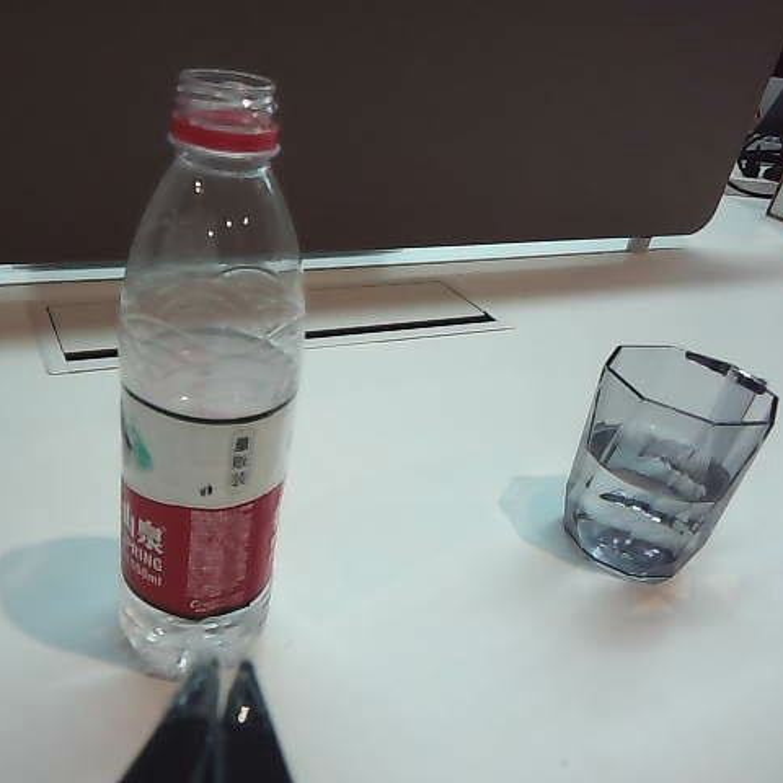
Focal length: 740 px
viewer distance to the mug seen at (663, 462)	35.4 centimeters
the mug seen at (663, 462) size along longest axis	12.3 centimeters
